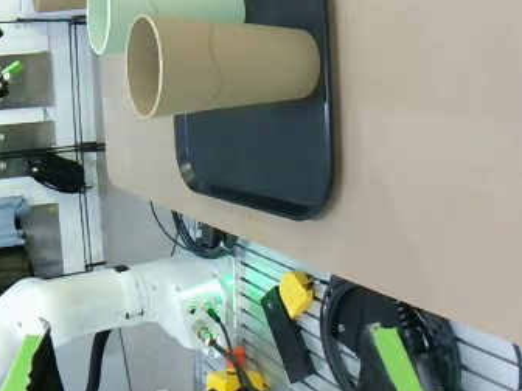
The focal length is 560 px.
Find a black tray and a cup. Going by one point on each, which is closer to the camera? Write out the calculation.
Black tray: pixel (263, 157), depth ≈ 60.1 cm
Cup: pixel (187, 64), depth ≈ 42.4 cm
Comparison: 42.4 < 60.1
Answer: cup
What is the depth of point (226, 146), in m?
0.678
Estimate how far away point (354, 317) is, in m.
0.688
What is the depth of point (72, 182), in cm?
419.8
